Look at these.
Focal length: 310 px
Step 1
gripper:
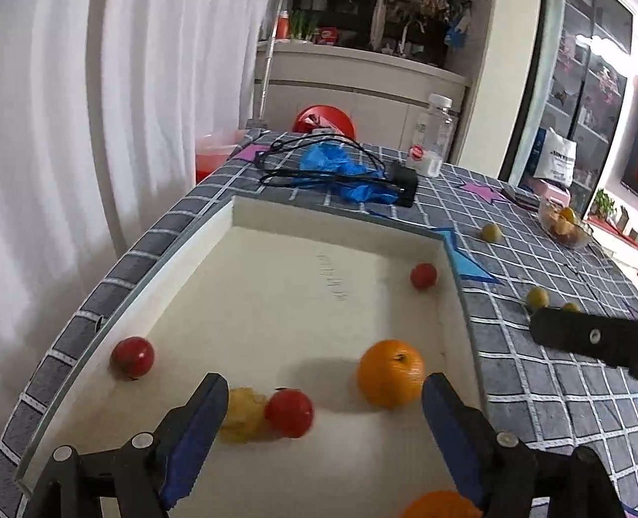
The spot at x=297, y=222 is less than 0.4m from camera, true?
Yes.
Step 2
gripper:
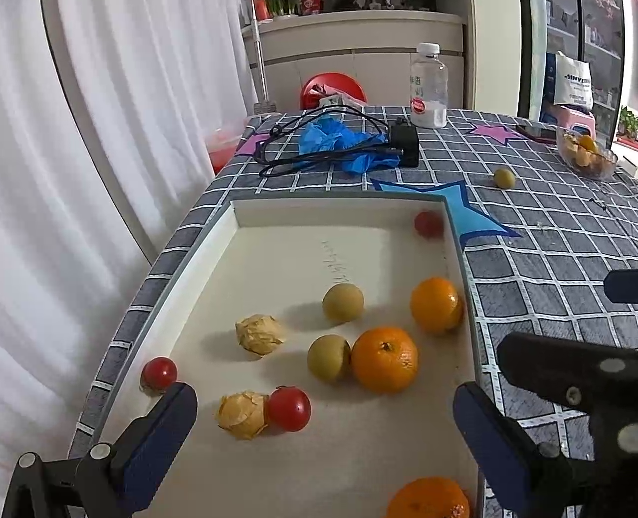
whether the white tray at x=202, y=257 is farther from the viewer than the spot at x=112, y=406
Yes.
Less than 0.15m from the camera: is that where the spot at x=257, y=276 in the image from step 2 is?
No.
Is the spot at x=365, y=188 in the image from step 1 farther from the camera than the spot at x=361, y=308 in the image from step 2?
Yes.
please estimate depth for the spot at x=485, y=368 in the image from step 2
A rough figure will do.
0.16m.
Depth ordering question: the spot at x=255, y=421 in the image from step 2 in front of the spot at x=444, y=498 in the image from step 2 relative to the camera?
No.
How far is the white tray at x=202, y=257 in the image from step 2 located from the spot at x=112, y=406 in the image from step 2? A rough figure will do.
0.15m.
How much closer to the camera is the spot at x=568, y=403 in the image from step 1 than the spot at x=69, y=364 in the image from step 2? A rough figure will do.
0.25m.
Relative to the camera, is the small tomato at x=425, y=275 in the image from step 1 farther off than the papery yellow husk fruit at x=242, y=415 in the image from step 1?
Yes.
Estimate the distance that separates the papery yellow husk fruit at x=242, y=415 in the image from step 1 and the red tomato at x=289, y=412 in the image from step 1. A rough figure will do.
0.02m.
